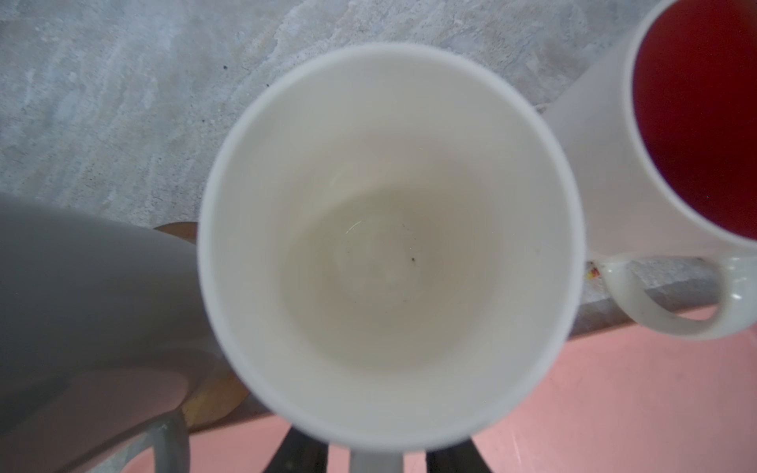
Prompt: How far apart sideways are the gripper tips and the grey cup @ (82, 287), and in what direction?
(A) right 6.6 centimetres (B) left 6.6 centimetres
Response: (B) left 6.6 centimetres

Prompt: Using the camera on the wrist, should the hand be nudged up or down to point right at the grey cup @ (82, 287)?
(A) down (B) up
Response: (B) up

